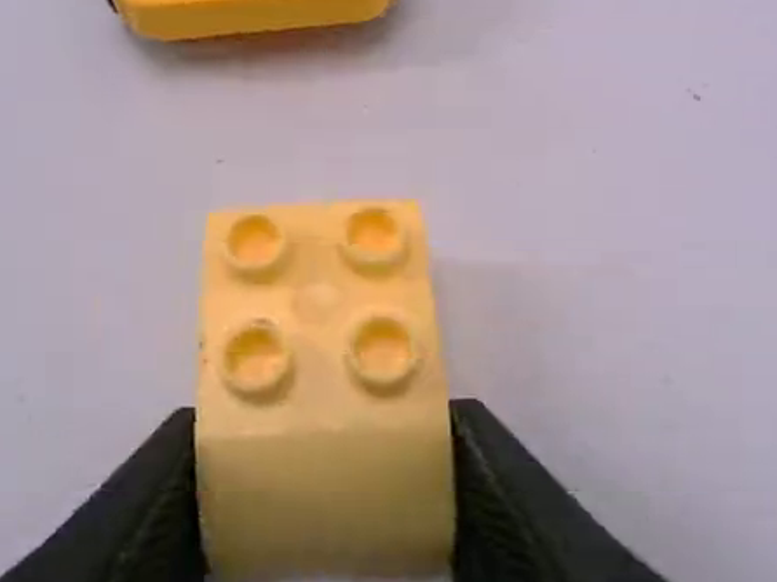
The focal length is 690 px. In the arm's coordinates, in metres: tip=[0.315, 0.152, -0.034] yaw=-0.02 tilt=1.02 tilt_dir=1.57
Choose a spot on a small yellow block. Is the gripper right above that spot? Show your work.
Small yellow block: at (326, 492)
Where the gripper would land: (331, 443)
Offset right in the picture ~ 0.000 m
Offset up in the picture ~ -0.008 m
Picture right, in the arm's axes = (cos(yaw), sin(yaw)) = (cos(-0.02), sin(-0.02)) = (1.000, -0.020)
Picture up, in the arm's axes = (-sin(yaw), cos(yaw)) = (0.020, 1.000)
Move = offset right * picture right + offset up * picture up = 0.000 * (1.000, -0.020) + (-0.008) * (0.020, 1.000) = (0.000, -0.008) m
New position = tip + move = (0.315, 0.152) + (0.000, -0.008) = (0.315, 0.144) m
Length of the move = sqrt(0.000**2 + (-0.008)**2) = 0.008 m
Lined up (within 0.02 m)? 0.008 < 0.02, so yes
